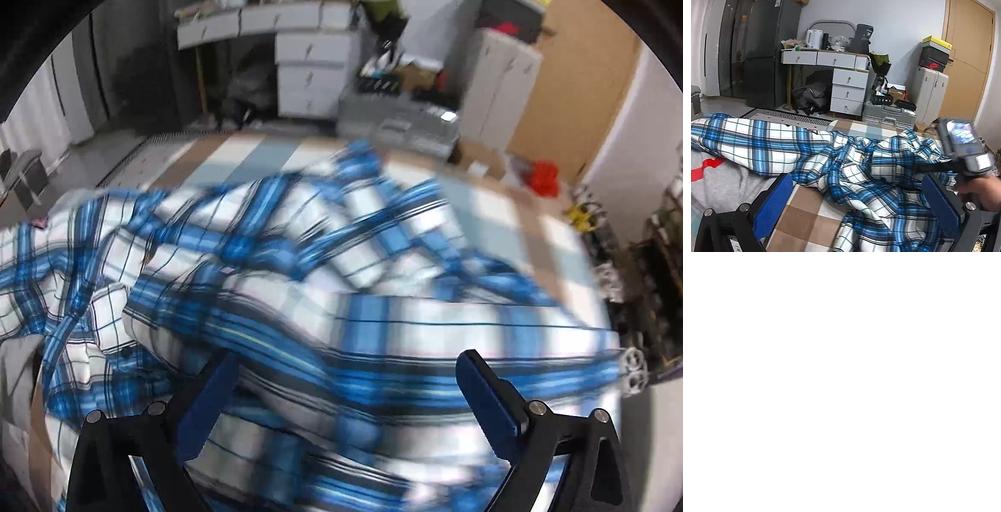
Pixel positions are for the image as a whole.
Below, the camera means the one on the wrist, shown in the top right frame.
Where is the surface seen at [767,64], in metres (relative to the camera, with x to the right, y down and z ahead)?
(-0.876, -0.680, 1.420)

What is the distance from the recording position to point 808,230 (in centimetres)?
21.7

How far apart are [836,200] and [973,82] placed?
2.238 m

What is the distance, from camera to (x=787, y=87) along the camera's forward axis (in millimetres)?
1651

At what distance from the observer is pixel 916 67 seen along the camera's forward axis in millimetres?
1609

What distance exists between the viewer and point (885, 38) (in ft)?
5.062

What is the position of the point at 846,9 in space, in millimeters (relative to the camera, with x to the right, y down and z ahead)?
(-24, -1425, 1458)

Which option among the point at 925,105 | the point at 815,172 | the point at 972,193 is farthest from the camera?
the point at 925,105

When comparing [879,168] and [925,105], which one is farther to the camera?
[925,105]

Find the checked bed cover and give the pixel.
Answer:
(807, 224)

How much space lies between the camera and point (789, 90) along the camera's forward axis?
1.662 meters

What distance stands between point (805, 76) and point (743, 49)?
954 millimetres

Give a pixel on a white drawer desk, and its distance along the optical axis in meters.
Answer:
(837, 71), 1.383 meters

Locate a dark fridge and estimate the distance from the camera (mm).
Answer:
(767, 54), 1368 mm

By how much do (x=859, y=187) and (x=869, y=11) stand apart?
6.225 feet

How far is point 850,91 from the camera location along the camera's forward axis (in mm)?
1460

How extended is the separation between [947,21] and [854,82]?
4.794 feet

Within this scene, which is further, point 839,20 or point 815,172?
point 839,20

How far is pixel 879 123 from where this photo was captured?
1285 millimetres

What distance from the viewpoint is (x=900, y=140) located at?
0.448 metres
